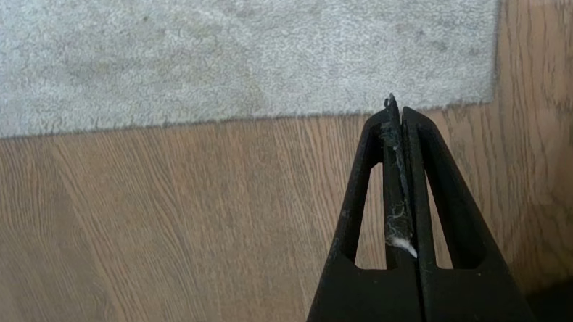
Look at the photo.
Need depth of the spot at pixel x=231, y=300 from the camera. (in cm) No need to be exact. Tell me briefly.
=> The range from the camera to the spot at pixel x=231, y=300 is 63 cm.
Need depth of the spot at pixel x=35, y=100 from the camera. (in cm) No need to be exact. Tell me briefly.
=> The range from the camera to the spot at pixel x=35, y=100 is 54 cm.
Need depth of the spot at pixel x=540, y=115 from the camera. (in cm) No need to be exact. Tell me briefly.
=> The range from the camera to the spot at pixel x=540, y=115 is 46 cm.
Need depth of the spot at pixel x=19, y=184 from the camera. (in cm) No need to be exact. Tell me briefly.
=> The range from the camera to the spot at pixel x=19, y=184 is 60 cm.
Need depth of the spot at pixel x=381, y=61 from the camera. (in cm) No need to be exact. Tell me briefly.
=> The range from the camera to the spot at pixel x=381, y=61 is 45 cm.
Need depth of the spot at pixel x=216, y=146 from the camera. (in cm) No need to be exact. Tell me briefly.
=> The range from the camera to the spot at pixel x=216, y=146 is 53 cm.
